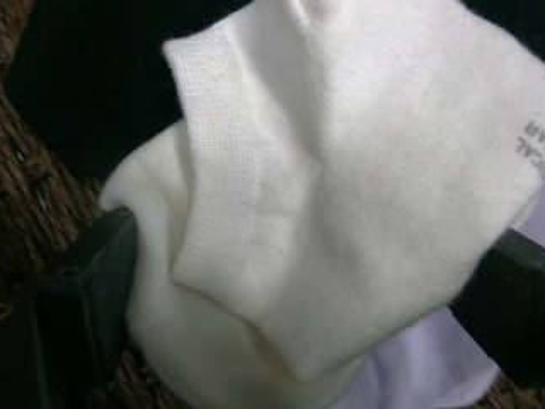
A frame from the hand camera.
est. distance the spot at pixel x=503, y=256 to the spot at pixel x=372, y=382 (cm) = 7
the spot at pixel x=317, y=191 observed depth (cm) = 8
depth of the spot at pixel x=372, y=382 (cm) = 12
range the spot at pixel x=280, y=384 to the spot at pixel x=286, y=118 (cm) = 6
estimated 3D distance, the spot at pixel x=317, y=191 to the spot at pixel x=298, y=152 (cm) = 1
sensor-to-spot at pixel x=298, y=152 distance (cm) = 8
